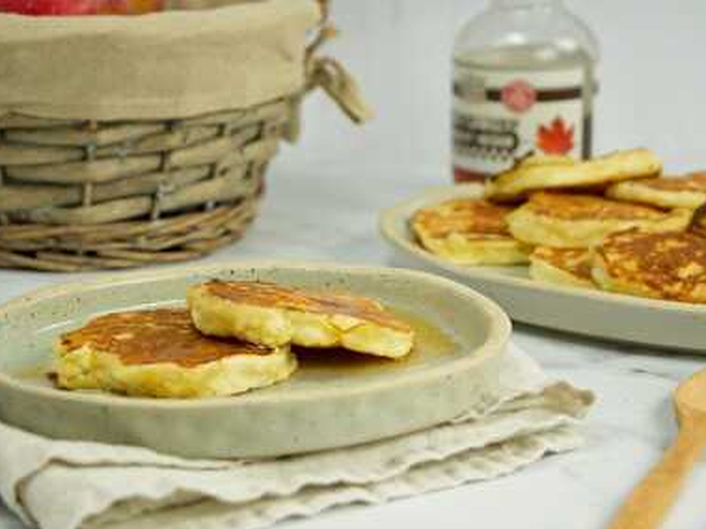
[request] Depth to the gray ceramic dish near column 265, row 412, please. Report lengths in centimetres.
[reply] 74.1 cm
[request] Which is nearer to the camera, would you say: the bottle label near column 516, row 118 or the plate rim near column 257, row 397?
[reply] the plate rim
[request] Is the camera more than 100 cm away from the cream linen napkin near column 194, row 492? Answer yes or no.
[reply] no
